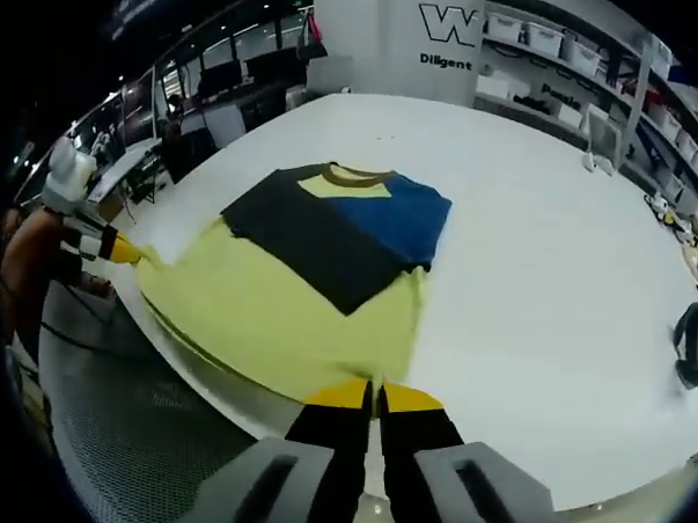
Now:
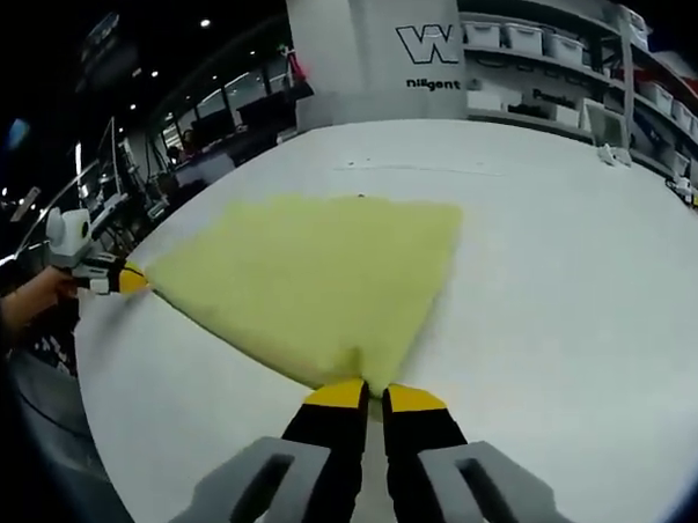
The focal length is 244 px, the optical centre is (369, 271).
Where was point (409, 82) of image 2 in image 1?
[422, 56]
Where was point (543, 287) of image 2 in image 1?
[501, 239]
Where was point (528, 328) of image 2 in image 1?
[489, 256]
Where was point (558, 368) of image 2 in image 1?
[503, 277]
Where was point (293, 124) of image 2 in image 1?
[303, 82]
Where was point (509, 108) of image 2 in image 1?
[515, 98]
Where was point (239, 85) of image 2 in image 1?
[247, 34]
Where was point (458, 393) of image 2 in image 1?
[452, 277]
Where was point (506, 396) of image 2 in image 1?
[475, 282]
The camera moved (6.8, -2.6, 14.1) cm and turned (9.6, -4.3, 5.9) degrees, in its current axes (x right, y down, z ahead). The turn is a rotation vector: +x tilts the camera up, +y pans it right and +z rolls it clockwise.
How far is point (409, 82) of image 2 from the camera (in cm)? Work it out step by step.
Same point in image 1: (422, 56)
Lens distortion: too large to triangulate
Estimated depth ≈ 189.5 cm
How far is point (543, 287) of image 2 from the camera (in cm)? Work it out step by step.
Same point in image 1: (501, 239)
Lens distortion: too large to triangulate
Estimated depth ≈ 15.6 cm
